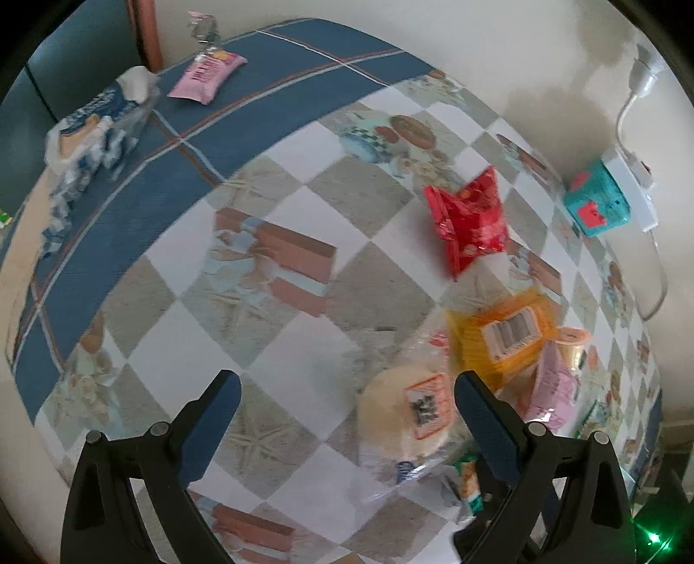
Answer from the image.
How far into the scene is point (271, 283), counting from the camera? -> 16.5 centimeters.
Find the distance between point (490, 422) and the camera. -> 7.3 centimeters.
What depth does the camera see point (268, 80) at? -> 21.2 centimeters.
